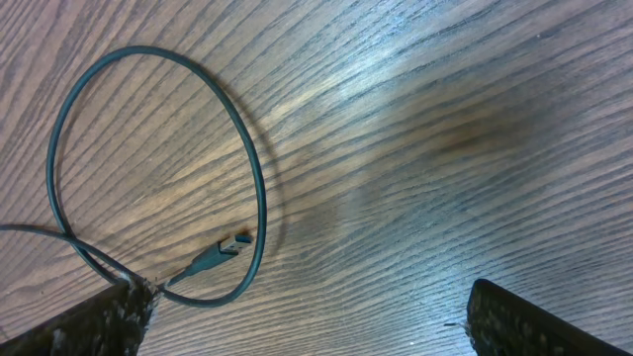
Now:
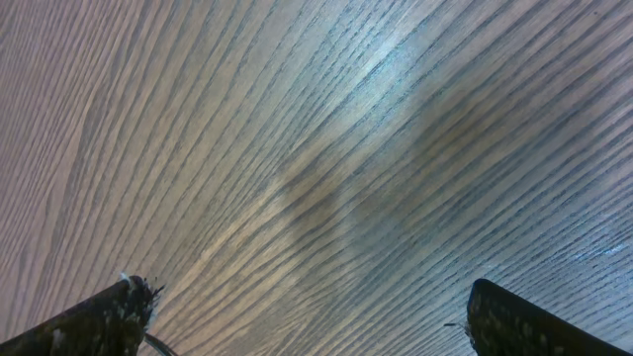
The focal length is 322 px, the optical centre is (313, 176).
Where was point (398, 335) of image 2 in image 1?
[501, 255]
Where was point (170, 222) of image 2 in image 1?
[241, 58]
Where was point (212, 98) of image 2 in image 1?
out of view
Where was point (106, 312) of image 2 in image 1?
on the gripper
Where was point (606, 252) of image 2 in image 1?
out of view
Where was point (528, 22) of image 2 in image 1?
out of view
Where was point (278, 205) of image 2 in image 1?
[411, 60]
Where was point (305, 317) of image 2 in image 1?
[387, 214]
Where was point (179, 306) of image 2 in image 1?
[217, 171]
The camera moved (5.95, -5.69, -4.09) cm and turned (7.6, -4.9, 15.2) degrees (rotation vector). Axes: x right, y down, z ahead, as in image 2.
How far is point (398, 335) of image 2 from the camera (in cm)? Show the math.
Same point in image 1: (501, 255)
Lens distortion: small
With the camera's turn undone = (501, 255) rotated by (-7.6, 4.9, -15.2) degrees = (569, 246)
Parallax in x = 569 - 398 = 171 px
Pixels from centre = 569 - 313 = 256 px
Depth = (focal length · move right - pixels from centre · move ahead) / parallax = (322 · 5.95 - 256 · (-4.09)) / 171 = (1915.9 - (-1047.04)) / 171 = 2962.94 / 171 = 17.3 cm
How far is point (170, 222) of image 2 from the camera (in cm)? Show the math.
Same point in image 1: (241, 58)
Lens distortion: small
With the camera's turn undone = (241, 58) rotated by (-7.6, 4.9, -15.2) degrees = (250, 124)
Parallax in y = 124 - 222 = -98 px
Pixels from centre = 124 - 176 = -52 px
Depth = (focal length · move down - pixels from centre · move ahead) / parallax = (322 · (-5.69) - (-52) · (-4.09)) / (-98) = (-1832.18 - 212.68) / (-98) = -2044.86 / (-98) = 20.9 cm
